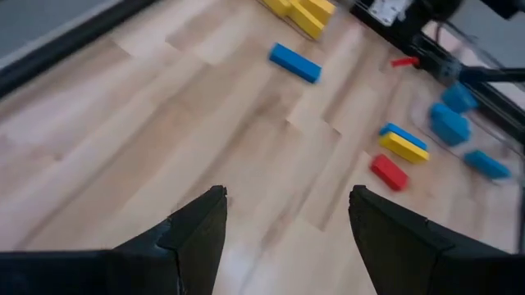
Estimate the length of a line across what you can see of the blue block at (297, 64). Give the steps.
True size ≈ 8.9 cm
Edges: (271, 50), (318, 76)
Size in pixels = √((318 - 271)² + (76 - 50)²) = 54 px
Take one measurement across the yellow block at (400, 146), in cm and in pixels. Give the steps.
True size ≈ 7.8 cm
Edges: (383, 136), (424, 160)
Size in pixels = √((424 - 383)² + (160 - 136)²) = 48 px
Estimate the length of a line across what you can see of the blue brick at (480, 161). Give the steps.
True size ≈ 8.0 cm
Edges: (467, 153), (505, 177)
Size in pixels = √((505 - 467)² + (177 - 153)²) = 45 px
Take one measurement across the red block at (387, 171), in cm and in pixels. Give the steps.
True size ≈ 6.4 cm
Edges: (374, 158), (405, 187)
Size in pixels = √((405 - 374)² + (187 - 158)²) = 42 px
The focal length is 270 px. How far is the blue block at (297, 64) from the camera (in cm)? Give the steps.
Distance = focal length · true size / size in pixels = 270 · 8.9 / 54 = 44.5 cm
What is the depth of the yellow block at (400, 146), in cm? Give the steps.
Distance = focal length · true size / size in pixels = 270 · 7.8 / 48 = 43.9 cm
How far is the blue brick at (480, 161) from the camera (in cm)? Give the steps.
Distance = focal length · true size / size in pixels = 270 · 8.0 / 45 = 48.0 cm
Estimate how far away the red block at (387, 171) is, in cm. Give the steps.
Distance = focal length · true size / size in pixels = 270 · 6.4 / 42 = 41.1 cm
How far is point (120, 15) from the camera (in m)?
0.375
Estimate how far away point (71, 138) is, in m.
0.307
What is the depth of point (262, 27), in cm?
46.5
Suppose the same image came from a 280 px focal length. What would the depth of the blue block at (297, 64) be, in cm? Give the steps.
Distance = focal length · true size / size in pixels = 280 · 8.9 / 54 = 46.1 cm
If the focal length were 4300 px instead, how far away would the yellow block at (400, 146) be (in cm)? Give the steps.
Distance = focal length · true size / size in pixels = 4300 · 7.8 / 48 = 698.8 cm
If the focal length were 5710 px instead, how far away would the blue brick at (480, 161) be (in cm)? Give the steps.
Distance = focal length · true size / size in pixels = 5710 · 8.0 / 45 = 1015.1 cm
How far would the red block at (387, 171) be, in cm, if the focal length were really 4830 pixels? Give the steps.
Distance = focal length · true size / size in pixels = 4830 · 6.4 / 42 = 736.0 cm
